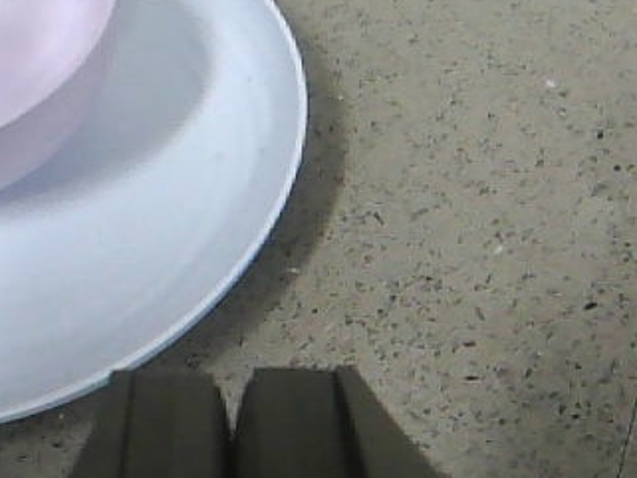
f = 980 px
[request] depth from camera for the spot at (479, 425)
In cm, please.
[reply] ~29.7 cm
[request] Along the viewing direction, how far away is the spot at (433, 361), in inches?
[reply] ~12.1 in
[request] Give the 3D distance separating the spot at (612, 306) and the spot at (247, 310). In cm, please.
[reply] ~11.4 cm
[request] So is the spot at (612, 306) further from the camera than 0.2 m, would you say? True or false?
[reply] True
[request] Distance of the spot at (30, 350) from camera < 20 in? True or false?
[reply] True
